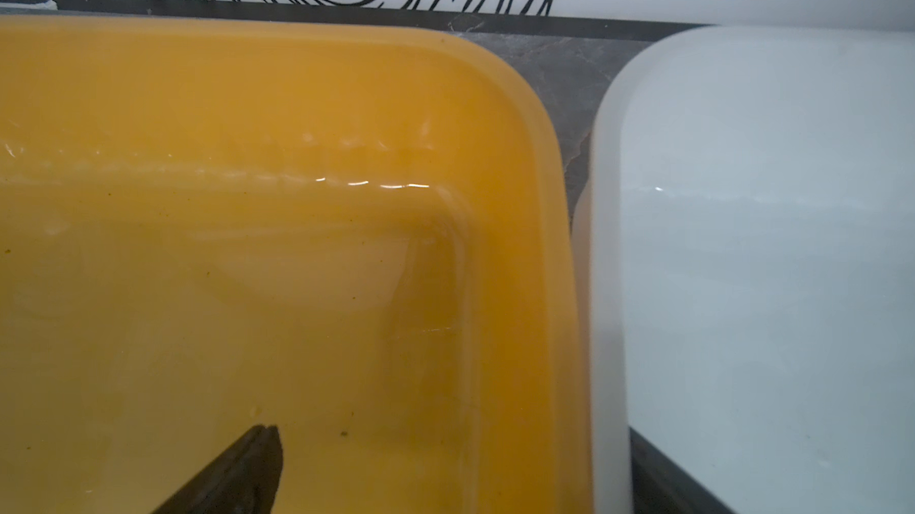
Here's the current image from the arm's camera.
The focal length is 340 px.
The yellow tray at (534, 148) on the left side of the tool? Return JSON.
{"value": false}
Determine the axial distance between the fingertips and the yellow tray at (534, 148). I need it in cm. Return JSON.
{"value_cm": 4}
